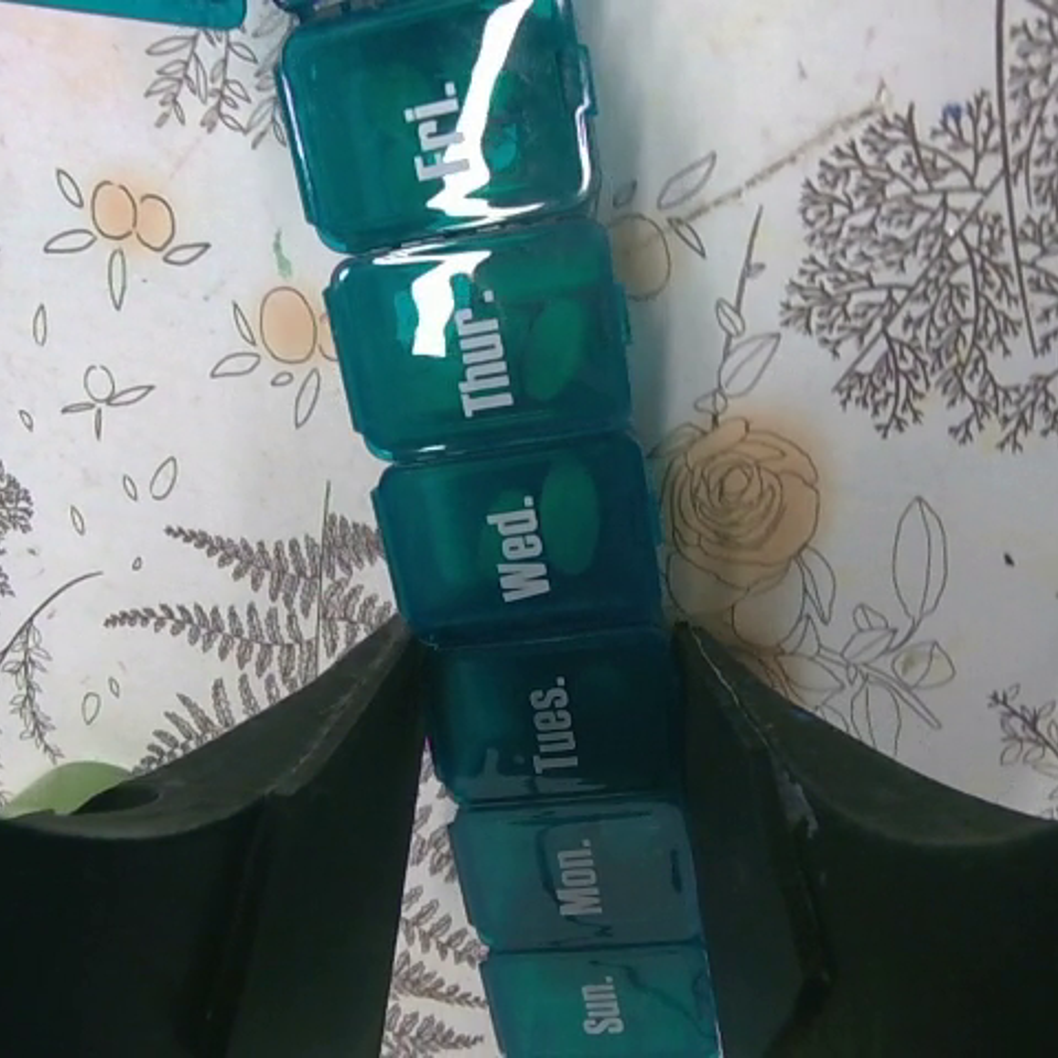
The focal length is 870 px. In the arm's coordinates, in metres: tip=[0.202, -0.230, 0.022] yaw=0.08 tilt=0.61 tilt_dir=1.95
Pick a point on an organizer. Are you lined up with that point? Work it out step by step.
Organizer: at (437, 115)
Going straight down, the gripper lands at: (552, 641)
Error right in the image ≈ -0.011 m
Error up in the image ≈ 0.080 m
Image right, in the arm's axes = (cos(yaw), sin(yaw)) = (cos(0.08), sin(0.08)) = (0.997, 0.080)
Image up, in the arm's axes = (-sin(yaw), cos(yaw)) = (-0.080, 0.997)
Move = error right × image right + error up × image up = -0.011 × (0.997, 0.080) + 0.080 × (-0.080, 0.997) = (-0.017, 0.079) m
New position = tip + move = (0.202, -0.230) + (-0.017, 0.079) = (0.185, -0.151) m
Distance to move = √((-0.017)² + 0.079²) = 0.081 m
Lined up (within 0.02 m)? 0.081 ≥ 0.02, so no
